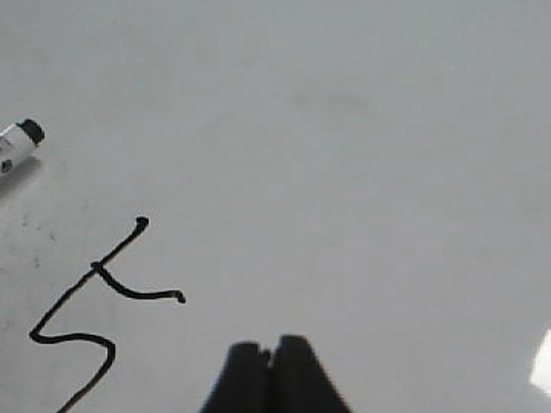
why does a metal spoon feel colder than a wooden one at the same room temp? Metal conducts heat away from your hand faster than wood does.
the depth at the whiteboard @ (424, 71), in cm? 37.4 centimetres.
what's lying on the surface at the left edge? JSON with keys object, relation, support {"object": "marker", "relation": "on", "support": "pale grey surface"}
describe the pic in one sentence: A wrist or gripper camera looks at a pale grey surface with a black squiggle drawn on it, a marker partly in view at the left, and dark blurry gripper tips at the bottom.
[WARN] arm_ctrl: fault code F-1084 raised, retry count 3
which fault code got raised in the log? The log shows fault code F-1084.
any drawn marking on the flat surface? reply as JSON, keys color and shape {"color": "black", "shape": "wavy line with a short branch"}
